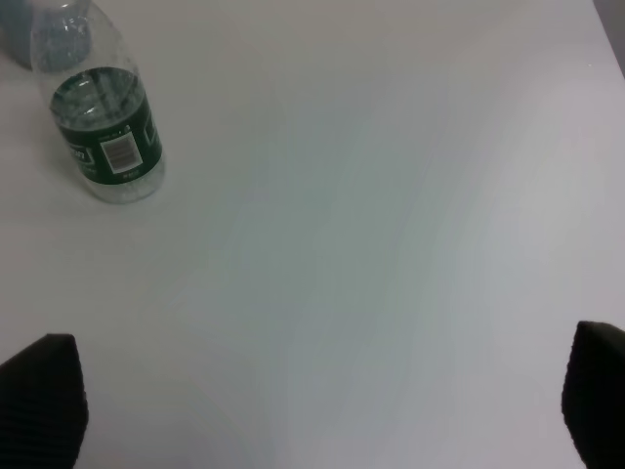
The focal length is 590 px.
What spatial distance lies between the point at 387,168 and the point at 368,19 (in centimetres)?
18.0

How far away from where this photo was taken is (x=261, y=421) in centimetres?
31.8

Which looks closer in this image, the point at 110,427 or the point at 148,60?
the point at 110,427

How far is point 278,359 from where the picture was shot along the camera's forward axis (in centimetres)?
33.9

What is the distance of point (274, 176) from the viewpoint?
420 mm

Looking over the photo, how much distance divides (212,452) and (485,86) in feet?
1.14

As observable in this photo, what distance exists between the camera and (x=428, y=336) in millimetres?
348

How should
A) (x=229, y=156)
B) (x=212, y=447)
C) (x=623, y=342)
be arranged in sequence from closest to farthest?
(x=623, y=342) → (x=212, y=447) → (x=229, y=156)

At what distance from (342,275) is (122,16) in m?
0.33

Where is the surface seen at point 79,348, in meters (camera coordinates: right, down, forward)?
(-0.133, 0.063, 0.342)

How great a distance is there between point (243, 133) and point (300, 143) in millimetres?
44

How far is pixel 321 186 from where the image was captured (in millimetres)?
416

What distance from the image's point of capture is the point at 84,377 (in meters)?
0.33

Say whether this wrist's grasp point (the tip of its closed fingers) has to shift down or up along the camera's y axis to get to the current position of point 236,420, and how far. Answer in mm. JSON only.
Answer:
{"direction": "down", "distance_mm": 67}

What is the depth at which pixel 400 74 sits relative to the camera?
1.594 ft

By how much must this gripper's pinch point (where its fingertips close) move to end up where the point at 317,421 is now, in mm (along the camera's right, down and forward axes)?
(0, 68, 199)

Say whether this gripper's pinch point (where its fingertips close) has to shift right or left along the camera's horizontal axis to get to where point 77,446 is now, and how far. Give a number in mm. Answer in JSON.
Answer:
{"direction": "left", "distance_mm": 50}

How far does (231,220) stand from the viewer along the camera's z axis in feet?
1.30

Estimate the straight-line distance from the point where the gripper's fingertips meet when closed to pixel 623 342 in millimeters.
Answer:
55

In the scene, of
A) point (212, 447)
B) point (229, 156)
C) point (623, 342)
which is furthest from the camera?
point (229, 156)

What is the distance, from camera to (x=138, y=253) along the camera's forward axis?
38.2cm

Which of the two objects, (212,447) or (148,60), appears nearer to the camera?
(212,447)

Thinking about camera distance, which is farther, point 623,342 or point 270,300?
point 270,300

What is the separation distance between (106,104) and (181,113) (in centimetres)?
12.3

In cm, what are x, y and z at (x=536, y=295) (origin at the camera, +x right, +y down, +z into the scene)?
(14.0, 3.5, 36.5)

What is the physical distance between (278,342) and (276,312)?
0.02 m

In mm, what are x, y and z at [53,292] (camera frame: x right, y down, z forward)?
(-157, 33, 364)
